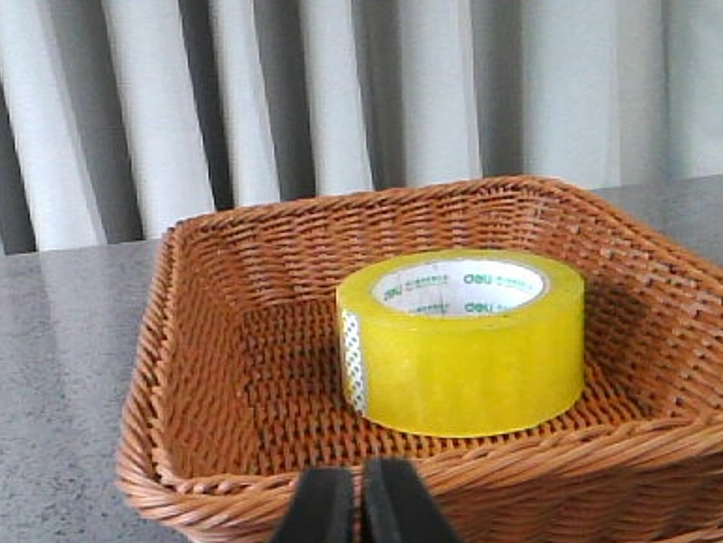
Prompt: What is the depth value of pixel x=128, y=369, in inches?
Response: 20 inches

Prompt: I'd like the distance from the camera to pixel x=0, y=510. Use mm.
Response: 376 millimeters

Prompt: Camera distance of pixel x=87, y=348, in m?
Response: 0.53 meters

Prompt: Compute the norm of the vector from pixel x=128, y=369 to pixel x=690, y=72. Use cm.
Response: 51 centimeters

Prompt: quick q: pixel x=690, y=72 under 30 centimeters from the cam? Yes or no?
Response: no

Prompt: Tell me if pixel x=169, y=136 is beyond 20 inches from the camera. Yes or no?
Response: yes

